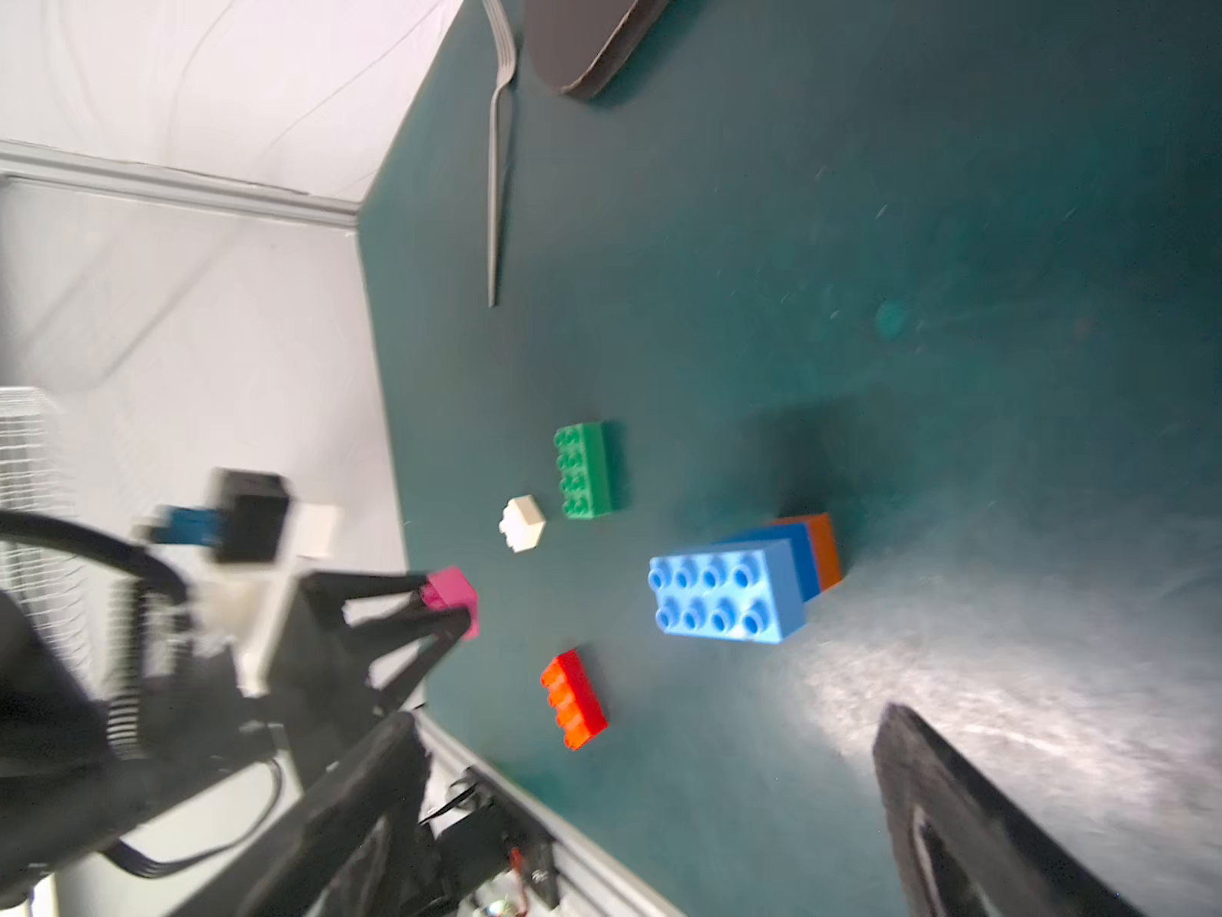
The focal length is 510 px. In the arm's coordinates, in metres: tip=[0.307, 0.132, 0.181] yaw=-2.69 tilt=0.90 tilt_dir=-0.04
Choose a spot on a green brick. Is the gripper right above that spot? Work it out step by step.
Green brick: at (577, 441)
Spot straight below the gripper: (953, 559)
Offset right in the picture ≈ -0.237 m
Offset up in the picture ≈ 0.033 m
Picture right, in the arm's axes = (cos(yaw), sin(yaw)) = (cos(-2.69), sin(-2.69)) = (-0.900, -0.436)
Picture up, in the arm's axes = (-sin(yaw), cos(yaw)) = (0.436, -0.900)
Move = offset right * picture right + offset up * picture up = -0.237 * (-0.900, -0.436) + 0.033 * (0.436, -0.900) = (0.228, 0.074) m
Target = tip + move = (0.307, 0.132) + (0.228, 0.074) = (0.535, 0.206) m
Length of the move = sqrt(0.228^2 + 0.074^2) = 0.240 m
Lined up (within 0.02 m)? 0.240 >= 0.02, so no
